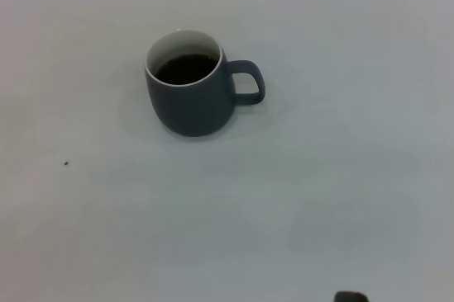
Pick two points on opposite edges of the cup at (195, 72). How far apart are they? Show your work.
Physical size ~ 11.5 cm
Endpoints: (169, 33), (227, 121)
Apparent size = sqrt((227 - 169)**2 + (121 - 33)**2) = 105 px
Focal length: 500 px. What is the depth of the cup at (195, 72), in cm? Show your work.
Depth = focal length * physical size / apparent size = 500 * 11.5 / 105 = 54.8 cm
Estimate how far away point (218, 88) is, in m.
0.535
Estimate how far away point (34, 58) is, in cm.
65.2
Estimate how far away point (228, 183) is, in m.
0.555
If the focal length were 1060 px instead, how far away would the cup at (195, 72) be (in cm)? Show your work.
Depth = focal length * physical size / apparent size = 1060 * 11.5 / 105 = 116.1 cm
